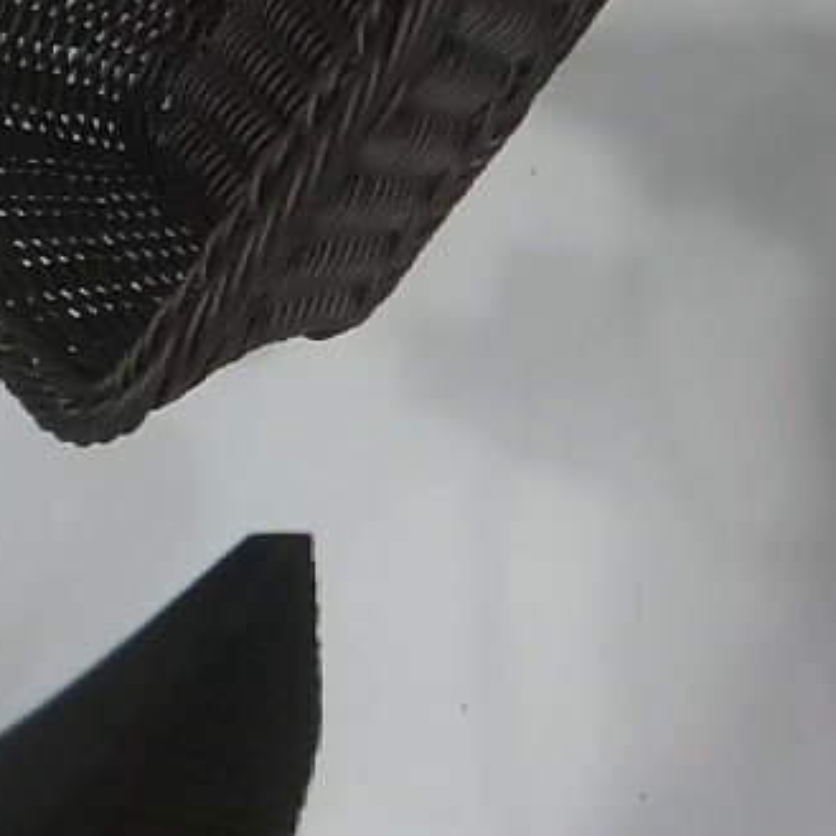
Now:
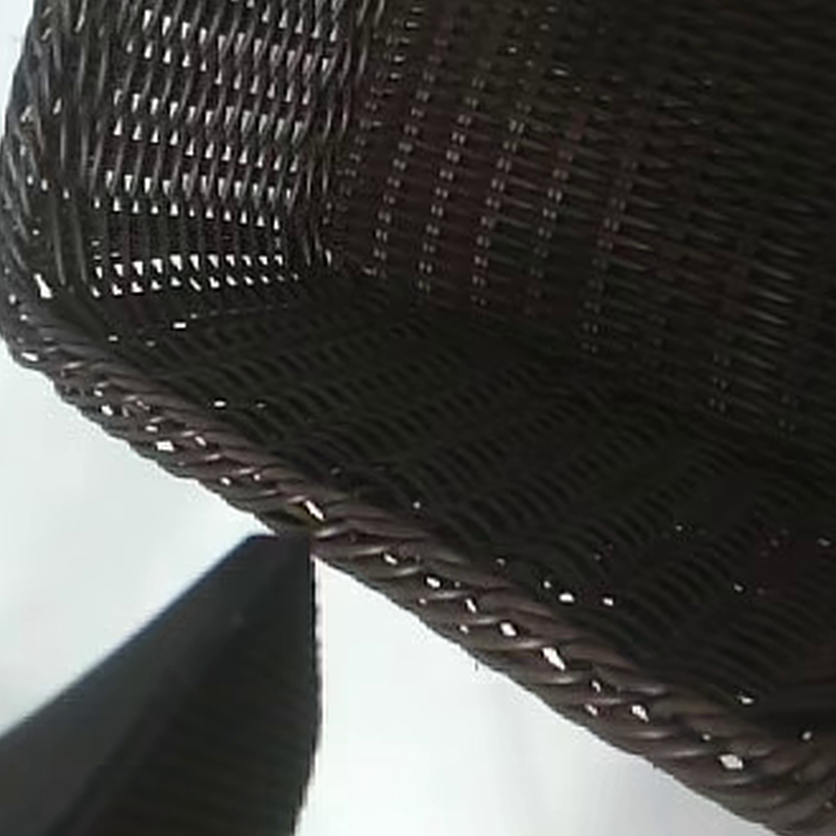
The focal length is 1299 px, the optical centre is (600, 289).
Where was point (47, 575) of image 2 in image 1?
[18, 601]
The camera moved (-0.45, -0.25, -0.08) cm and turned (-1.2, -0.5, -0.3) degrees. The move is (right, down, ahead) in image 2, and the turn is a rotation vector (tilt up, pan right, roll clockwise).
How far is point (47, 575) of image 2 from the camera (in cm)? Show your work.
Match in image 1: (18, 601)
Lens distortion: small
Without the rotation = (18, 601) rotated by (1.2, 0.5, 0.3) degrees = (33, 568)
Shift in x = 33 − 47 = -14 px
Pixels from centre = 33 − 600 = -567 px
Depth = (focal length × move right − pixels from centre × move ahead) ÷ shift = (1299 × (-0.45) − (-567) × (-0.08)) ÷ (-14) = (-584.55 − 45.36) ÷ (-14) = -629.91 ÷ (-14) = 45.0 cm
